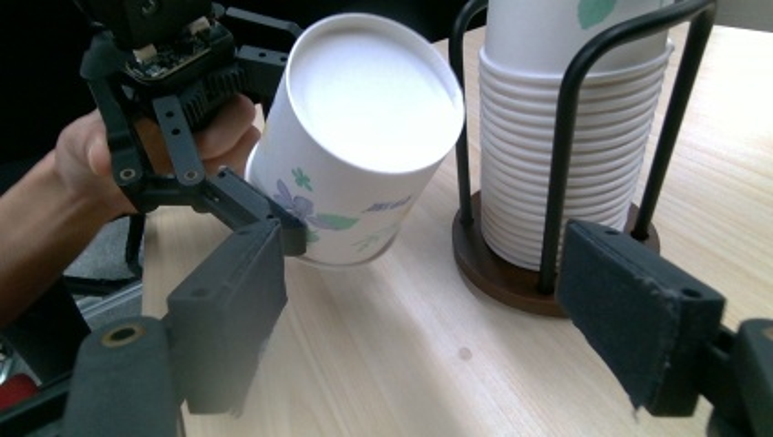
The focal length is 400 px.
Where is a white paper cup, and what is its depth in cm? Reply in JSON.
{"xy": [363, 122], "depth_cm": 11.5}
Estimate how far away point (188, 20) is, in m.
0.177
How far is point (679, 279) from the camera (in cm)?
6.8
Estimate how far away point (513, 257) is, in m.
0.201
